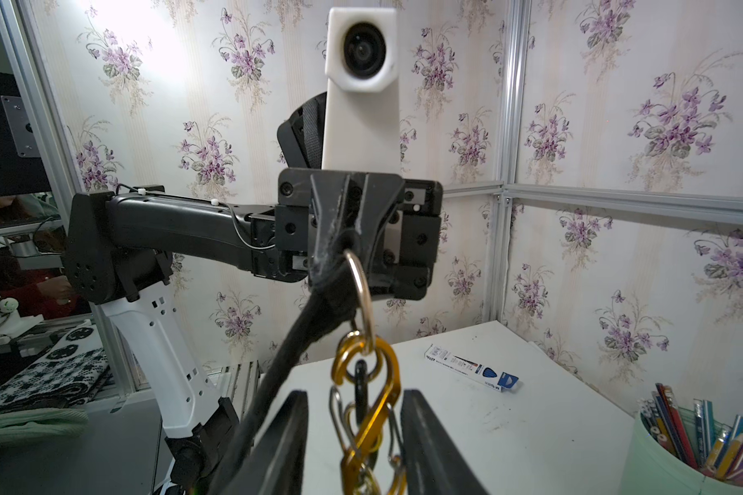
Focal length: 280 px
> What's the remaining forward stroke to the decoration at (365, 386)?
0.6 cm
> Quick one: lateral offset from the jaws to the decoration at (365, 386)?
Right: 0.5 cm
